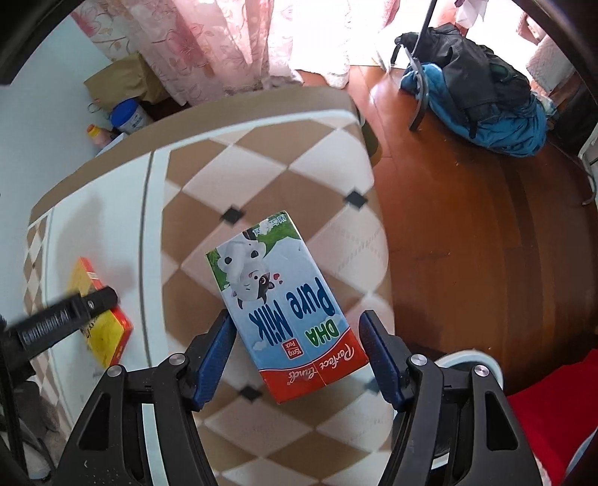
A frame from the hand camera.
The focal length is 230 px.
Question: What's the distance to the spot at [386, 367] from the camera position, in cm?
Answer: 7.4 centimeters.

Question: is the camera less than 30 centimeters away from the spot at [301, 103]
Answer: Yes.

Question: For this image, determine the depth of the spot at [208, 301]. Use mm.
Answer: 145 millimeters.

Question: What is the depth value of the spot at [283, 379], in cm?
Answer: 9.6 centimeters.

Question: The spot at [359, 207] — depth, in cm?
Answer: 14.5 centimeters.

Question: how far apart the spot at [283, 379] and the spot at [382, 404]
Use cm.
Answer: 8.2 centimeters.

